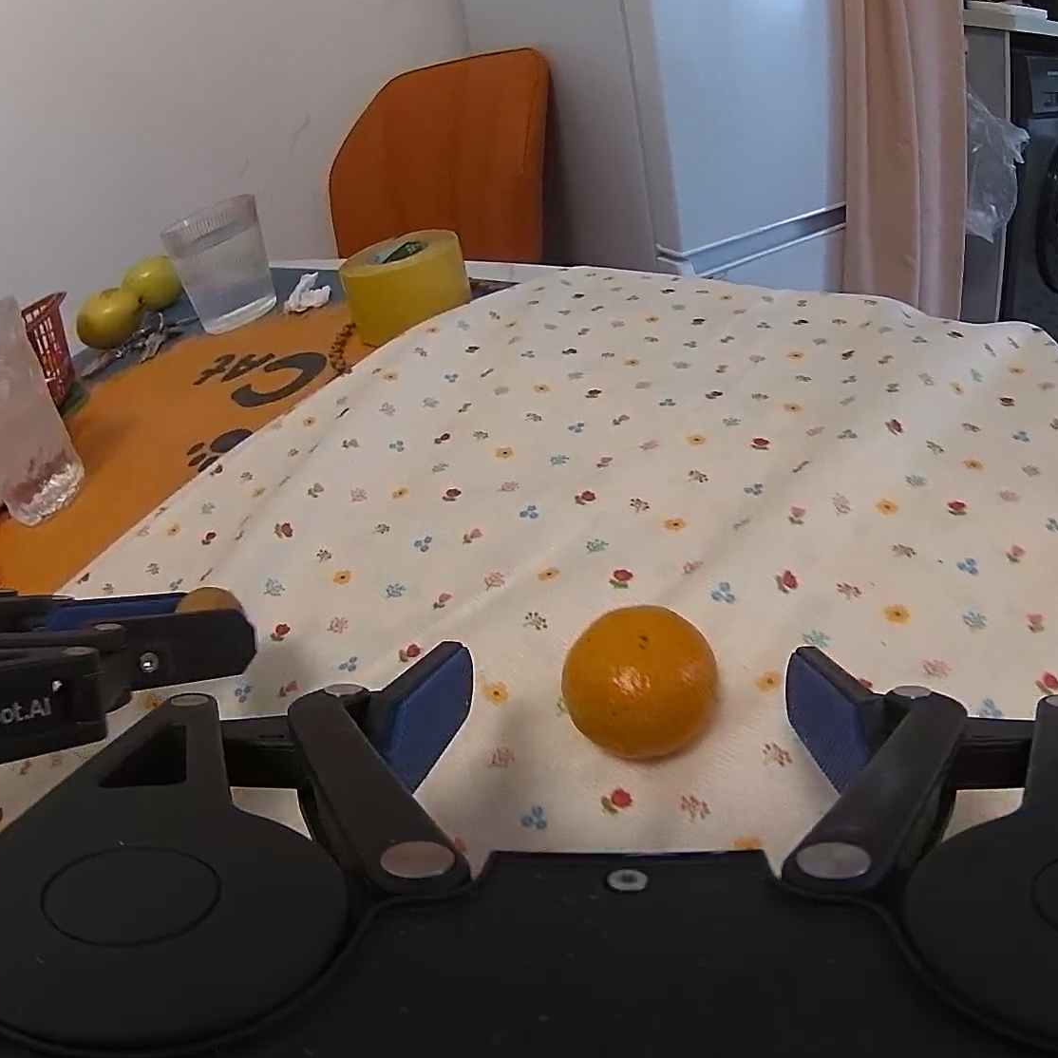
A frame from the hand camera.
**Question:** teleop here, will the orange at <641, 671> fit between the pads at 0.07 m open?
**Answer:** yes

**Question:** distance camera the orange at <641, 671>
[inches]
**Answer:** 6.5 in

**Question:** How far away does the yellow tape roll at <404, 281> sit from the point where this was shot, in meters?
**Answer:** 0.392 m

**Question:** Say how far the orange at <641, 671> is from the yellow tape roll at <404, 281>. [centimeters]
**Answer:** 31.2 cm

